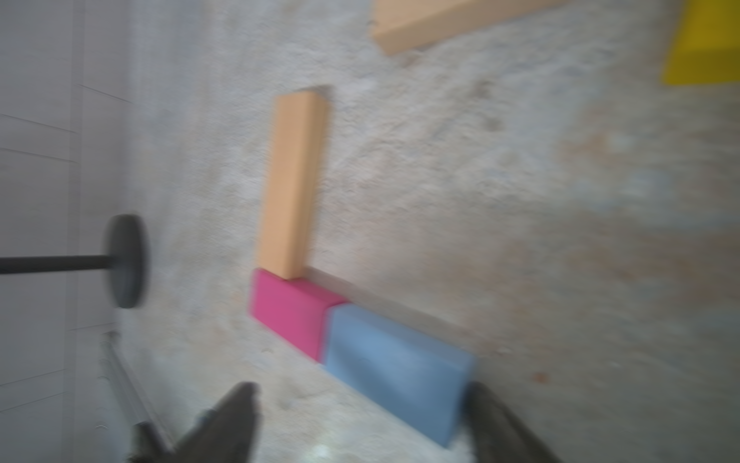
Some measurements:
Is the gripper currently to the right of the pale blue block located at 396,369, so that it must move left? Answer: no
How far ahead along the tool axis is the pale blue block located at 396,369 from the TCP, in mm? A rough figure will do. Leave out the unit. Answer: 6
